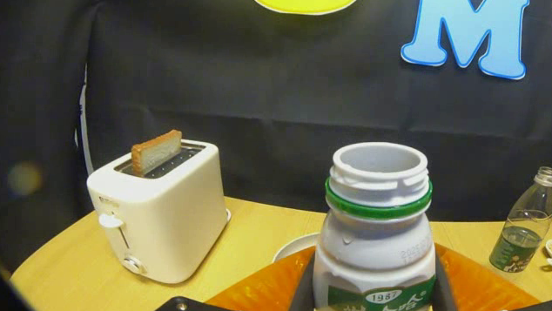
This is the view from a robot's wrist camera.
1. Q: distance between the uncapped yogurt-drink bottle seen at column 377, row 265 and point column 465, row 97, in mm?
619 millimeters
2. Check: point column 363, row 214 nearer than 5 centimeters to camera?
No
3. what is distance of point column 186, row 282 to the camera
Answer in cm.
36.8 centimeters
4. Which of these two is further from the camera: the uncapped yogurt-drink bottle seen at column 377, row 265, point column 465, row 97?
Point column 465, row 97
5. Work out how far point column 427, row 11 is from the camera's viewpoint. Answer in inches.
19.6 inches
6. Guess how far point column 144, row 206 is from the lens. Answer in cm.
29.3 centimeters
